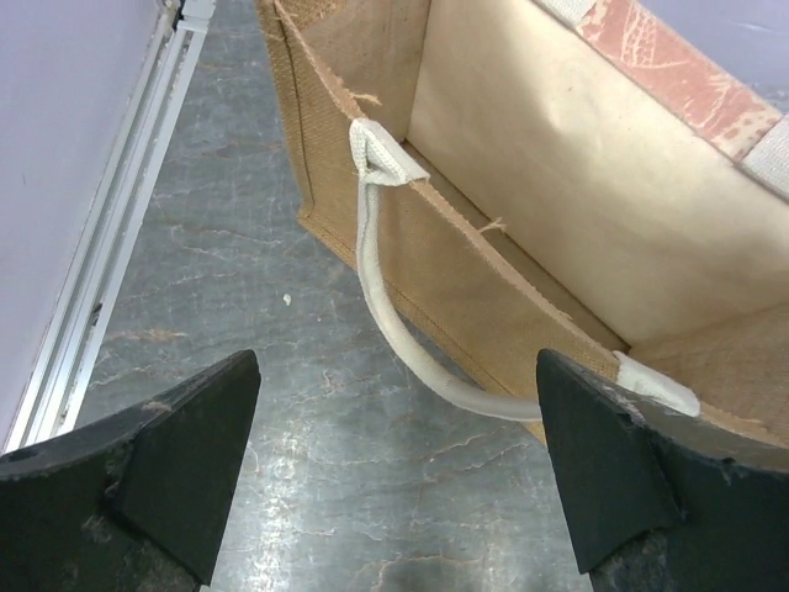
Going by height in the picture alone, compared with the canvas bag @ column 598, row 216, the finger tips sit lower.
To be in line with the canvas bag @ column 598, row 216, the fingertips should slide 14.3 cm right.
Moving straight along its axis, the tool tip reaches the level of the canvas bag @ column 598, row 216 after 17.8 cm.
